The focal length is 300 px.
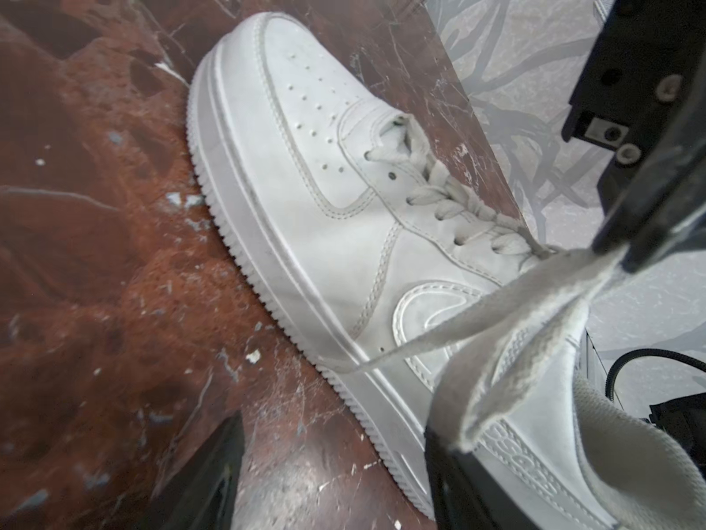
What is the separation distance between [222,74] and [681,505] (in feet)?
0.817

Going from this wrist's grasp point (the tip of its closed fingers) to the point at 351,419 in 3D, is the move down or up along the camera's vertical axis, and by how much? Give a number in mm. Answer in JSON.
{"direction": "down", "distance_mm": 25}

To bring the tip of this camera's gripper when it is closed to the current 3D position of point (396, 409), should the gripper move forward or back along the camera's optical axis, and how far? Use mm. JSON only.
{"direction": "forward", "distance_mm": 39}

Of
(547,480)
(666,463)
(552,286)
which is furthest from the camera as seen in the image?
(666,463)

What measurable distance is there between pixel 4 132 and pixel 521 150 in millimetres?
754

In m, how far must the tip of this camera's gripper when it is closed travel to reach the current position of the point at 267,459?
0.045

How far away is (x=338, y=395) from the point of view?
155 mm

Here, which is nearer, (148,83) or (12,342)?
(12,342)

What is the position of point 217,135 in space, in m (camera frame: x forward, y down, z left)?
(0.126, -0.053, 0.059)

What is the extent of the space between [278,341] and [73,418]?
7.5 centimetres

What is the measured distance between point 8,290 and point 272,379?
93mm

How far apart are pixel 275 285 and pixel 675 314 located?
2.593ft

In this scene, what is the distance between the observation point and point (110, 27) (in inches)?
5.04

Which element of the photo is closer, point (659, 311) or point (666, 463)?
point (666, 463)

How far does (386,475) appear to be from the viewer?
16.2 centimetres

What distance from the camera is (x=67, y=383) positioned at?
3.33 inches

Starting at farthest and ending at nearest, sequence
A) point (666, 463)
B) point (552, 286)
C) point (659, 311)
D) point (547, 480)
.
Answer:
point (659, 311) > point (666, 463) > point (547, 480) > point (552, 286)

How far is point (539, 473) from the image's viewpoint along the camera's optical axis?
11.8cm

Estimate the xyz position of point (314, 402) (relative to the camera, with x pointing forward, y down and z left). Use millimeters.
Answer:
(144, 62, 19)

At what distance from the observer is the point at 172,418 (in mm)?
101

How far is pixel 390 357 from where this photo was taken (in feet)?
0.376

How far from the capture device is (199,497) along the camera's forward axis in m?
0.065

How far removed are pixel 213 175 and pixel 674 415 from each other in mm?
530

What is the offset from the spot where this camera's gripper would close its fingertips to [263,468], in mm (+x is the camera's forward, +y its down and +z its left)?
(24, 26, 29)

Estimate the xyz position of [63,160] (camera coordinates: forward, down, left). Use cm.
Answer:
(10.0, -3.5, 10.5)

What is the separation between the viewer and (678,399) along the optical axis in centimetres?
37.7

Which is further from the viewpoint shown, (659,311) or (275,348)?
(659,311)
